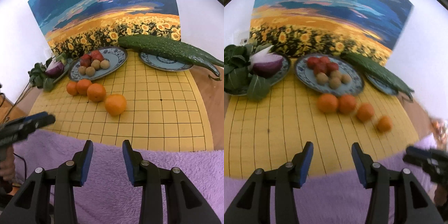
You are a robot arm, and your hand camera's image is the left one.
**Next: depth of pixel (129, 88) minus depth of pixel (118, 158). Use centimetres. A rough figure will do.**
The additional distance from the camera to pixel (129, 88), beyond pixel (118, 158), is 7 centimetres.

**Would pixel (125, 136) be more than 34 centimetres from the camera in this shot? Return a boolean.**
false

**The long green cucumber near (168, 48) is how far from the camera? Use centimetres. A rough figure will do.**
The z-distance from the camera to the long green cucumber near (168, 48) is 18 centimetres.

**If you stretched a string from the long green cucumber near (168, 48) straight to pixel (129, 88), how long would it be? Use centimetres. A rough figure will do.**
In the real scene, the long green cucumber near (168, 48) and pixel (129, 88) are separated by 13 centimetres, point to point.

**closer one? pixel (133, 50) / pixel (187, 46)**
Measured from the camera, the closer of pixel (133, 50) and pixel (187, 46) is pixel (187, 46).

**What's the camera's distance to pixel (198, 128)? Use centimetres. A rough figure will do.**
The picture puts pixel (198, 128) at a depth of 12 centimetres.

